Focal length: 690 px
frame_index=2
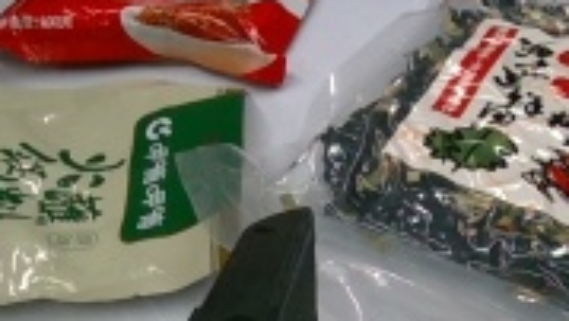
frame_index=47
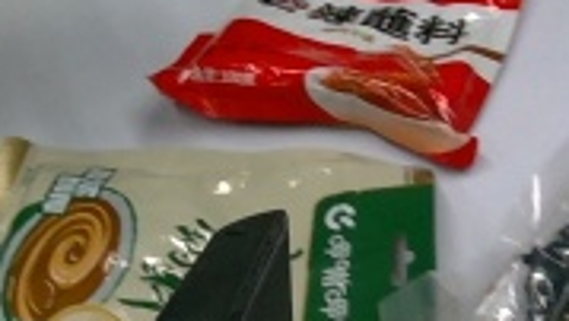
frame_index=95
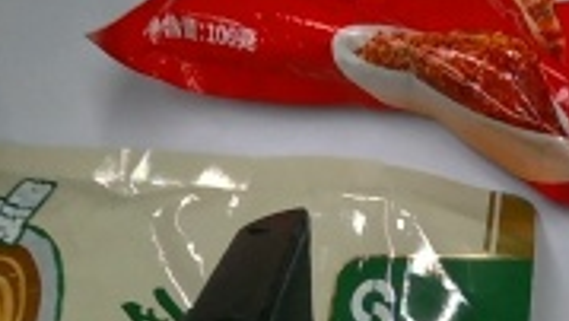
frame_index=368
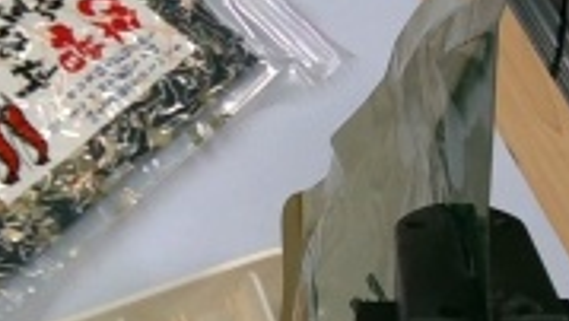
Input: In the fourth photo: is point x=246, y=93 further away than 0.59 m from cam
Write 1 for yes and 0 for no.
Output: 0
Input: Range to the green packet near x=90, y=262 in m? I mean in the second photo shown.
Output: Roughly 0.258 m.
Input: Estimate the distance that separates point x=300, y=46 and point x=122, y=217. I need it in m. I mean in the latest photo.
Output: About 0.132 m apart.
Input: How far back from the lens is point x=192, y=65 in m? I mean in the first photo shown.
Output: Estimated at 0.350 m.
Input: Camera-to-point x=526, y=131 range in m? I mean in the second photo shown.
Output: Point x=526, y=131 sits about 0.298 m away.
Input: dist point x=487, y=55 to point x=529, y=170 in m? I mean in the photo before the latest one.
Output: Straight line: 0.030 m.
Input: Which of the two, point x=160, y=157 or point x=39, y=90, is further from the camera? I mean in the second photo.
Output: It's point x=39, y=90.
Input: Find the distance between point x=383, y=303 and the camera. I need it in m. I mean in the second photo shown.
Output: 0.218 m, roughly.
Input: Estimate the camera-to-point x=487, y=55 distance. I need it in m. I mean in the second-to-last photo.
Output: Its depth is about 0.167 m.
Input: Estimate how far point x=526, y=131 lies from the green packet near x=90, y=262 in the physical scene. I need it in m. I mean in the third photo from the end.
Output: Around 0.187 m, point to point.
